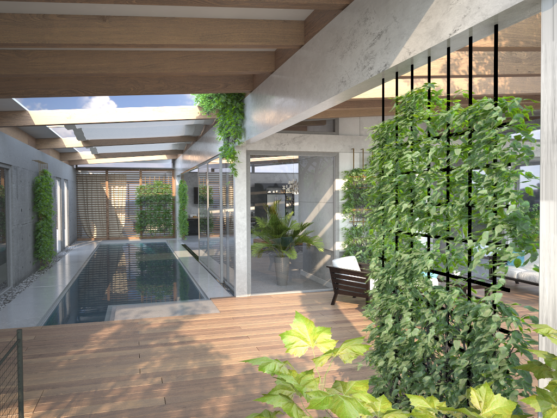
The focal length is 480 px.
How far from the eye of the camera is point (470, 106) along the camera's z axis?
8.41ft

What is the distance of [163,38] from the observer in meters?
4.71

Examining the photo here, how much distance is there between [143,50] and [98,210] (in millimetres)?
16326

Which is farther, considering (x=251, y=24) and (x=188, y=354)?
(x=188, y=354)

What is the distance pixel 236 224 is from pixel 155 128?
184 inches

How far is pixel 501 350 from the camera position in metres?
2.40

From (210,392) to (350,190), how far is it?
5525mm

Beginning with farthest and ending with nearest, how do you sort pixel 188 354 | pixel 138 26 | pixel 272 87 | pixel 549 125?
pixel 272 87 > pixel 188 354 > pixel 138 26 > pixel 549 125

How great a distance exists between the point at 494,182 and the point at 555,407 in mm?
1263

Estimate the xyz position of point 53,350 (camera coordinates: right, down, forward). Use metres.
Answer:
(-2.66, 1.68, 5.71)

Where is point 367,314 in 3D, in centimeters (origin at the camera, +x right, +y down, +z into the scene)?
(68, 80, 366)

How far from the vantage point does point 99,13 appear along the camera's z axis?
4.49 m

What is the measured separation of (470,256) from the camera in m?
2.75

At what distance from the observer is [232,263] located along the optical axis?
9.45 metres

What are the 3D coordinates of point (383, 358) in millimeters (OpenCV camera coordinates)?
(785, 1118, 3599)

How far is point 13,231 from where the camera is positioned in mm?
9782

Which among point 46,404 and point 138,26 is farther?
point 138,26

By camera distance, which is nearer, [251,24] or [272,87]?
[251,24]

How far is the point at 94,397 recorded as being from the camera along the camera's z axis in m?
4.38

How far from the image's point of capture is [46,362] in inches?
209

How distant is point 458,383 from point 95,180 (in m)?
20.7

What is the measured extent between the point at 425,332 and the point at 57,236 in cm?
1504

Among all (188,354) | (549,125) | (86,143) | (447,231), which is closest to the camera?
(549,125)
